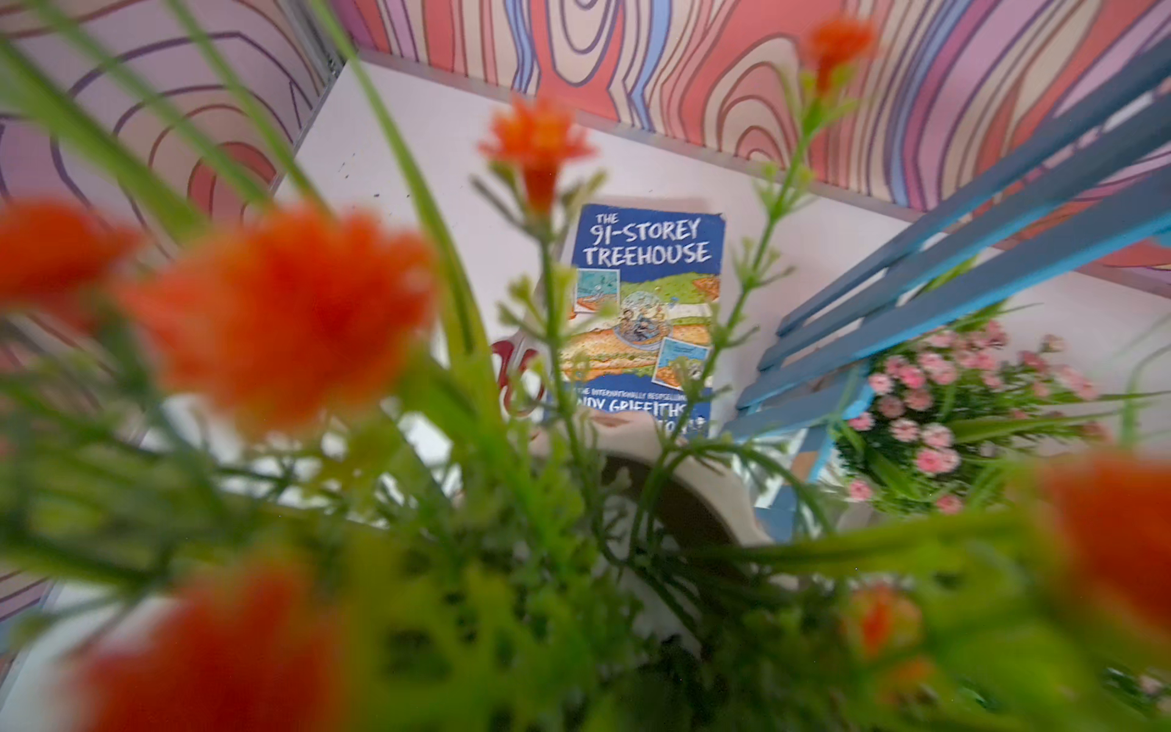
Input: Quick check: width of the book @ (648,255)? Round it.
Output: 11 centimeters or so.
